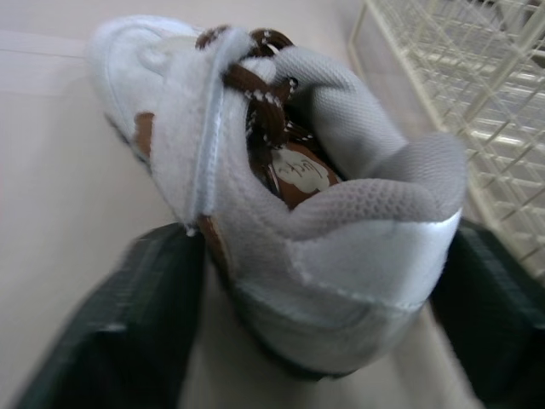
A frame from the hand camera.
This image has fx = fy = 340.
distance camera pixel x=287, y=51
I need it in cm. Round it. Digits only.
9
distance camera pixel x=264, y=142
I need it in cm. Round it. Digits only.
9
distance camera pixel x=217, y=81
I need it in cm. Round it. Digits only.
7
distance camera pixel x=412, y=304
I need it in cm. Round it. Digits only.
7
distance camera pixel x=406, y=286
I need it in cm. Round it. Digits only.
6
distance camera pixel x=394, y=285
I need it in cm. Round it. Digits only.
6
